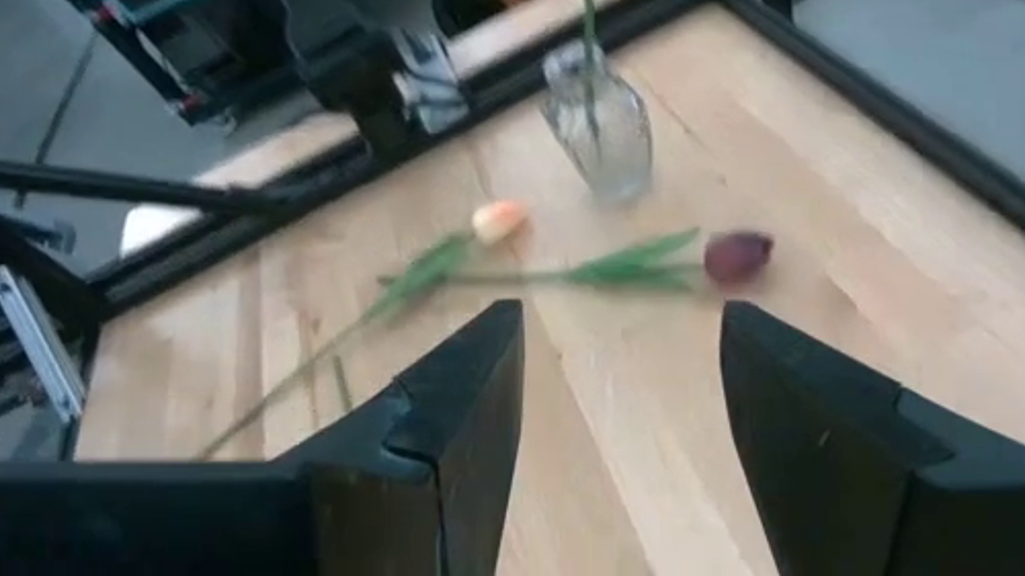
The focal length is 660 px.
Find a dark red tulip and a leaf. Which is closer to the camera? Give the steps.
Dark red tulip: at (736, 251), depth: about 44.4 cm
Leaf: at (445, 255), depth: about 55.9 cm
Compare the depths: 44.4 < 55.9
Closer: dark red tulip
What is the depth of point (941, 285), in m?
0.410
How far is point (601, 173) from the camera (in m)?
0.527
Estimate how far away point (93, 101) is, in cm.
346.9
